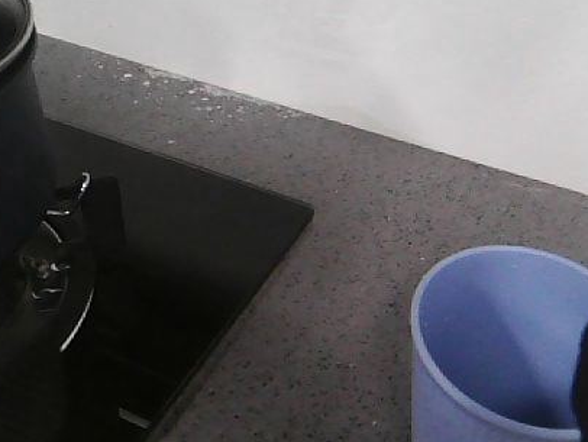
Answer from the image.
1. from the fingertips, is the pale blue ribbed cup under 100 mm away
No
